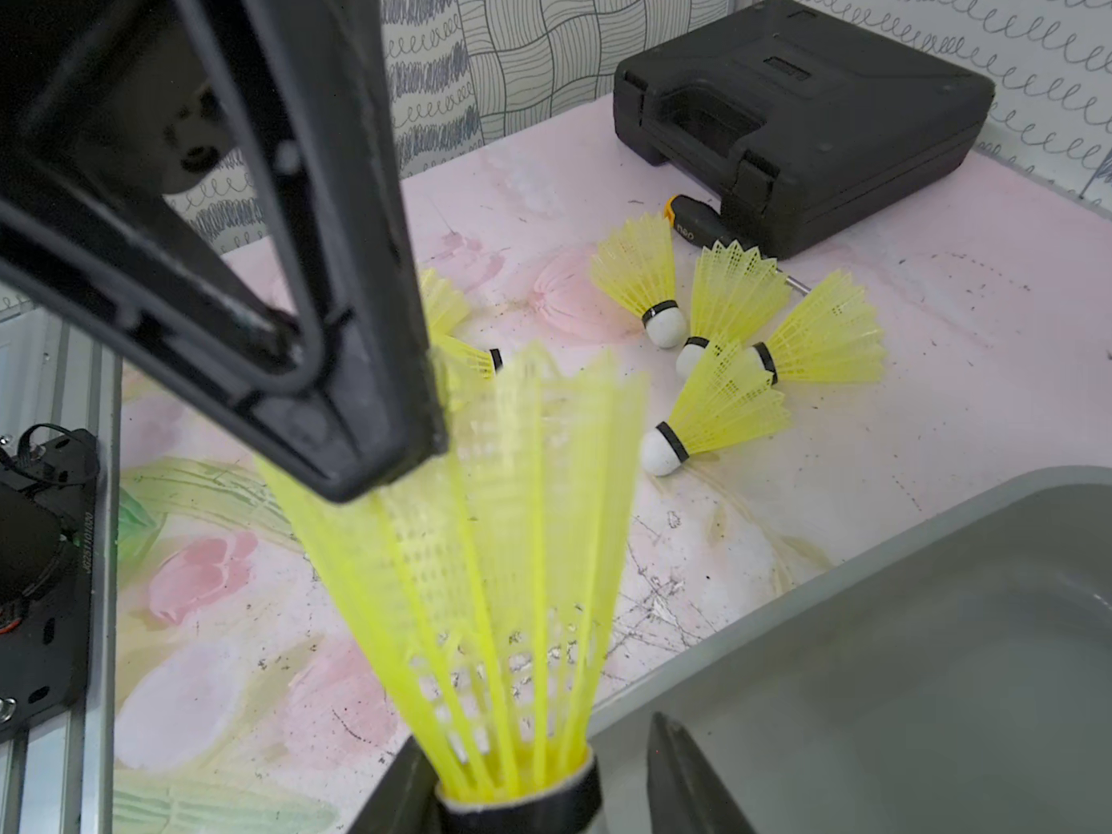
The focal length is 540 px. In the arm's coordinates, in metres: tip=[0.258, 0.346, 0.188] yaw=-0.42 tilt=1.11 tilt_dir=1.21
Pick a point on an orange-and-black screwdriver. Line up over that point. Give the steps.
Orange-and-black screwdriver: pixel (689, 218)
Spot straight below the gripper: (543, 757)
Offset right in the image ~ 0.096 m
Offset up in the image ~ 0.363 m
Image right, in the arm's axes = (cos(yaw), sin(yaw)) = (cos(-0.42), sin(-0.42)) = (0.913, -0.408)
Image up, in the arm's axes = (-sin(yaw), cos(yaw)) = (0.408, 0.913)
Move = offset right * image right + offset up * image up = 0.096 * (0.913, -0.408) + 0.363 * (0.408, 0.913) = (0.236, 0.292) m
New position = tip + move = (0.258, 0.346) + (0.236, 0.292) = (0.494, 0.638) m
Length of the move = sqrt(0.236**2 + 0.292**2) = 0.375 m
Lined up already (within 0.02 m)? 0.375 >= 0.02, so no
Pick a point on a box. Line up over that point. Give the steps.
Box: pixel (828, 117)
Spot straight below the gripper: (543, 757)
Offset right in the image ~ 0.192 m
Offset up in the image ~ 0.388 m
Image right, in the arm's axes = (cos(yaw), sin(yaw)) = (cos(-0.42), sin(-0.42)) = (0.913, -0.408)
Image up, in the arm's axes = (-sin(yaw), cos(yaw)) = (0.408, 0.913)
Move = offset right * image right + offset up * image up = 0.192 * (0.913, -0.408) + 0.388 * (0.408, 0.913) = (0.334, 0.276) m
New position = tip + move = (0.258, 0.346) + (0.334, 0.276) = (0.592, 0.622) m
Length of the move = sqrt(0.334**2 + 0.276**2) = 0.433 m
Lined up already (within 0.02 m)? 0.433 >= 0.02, so no
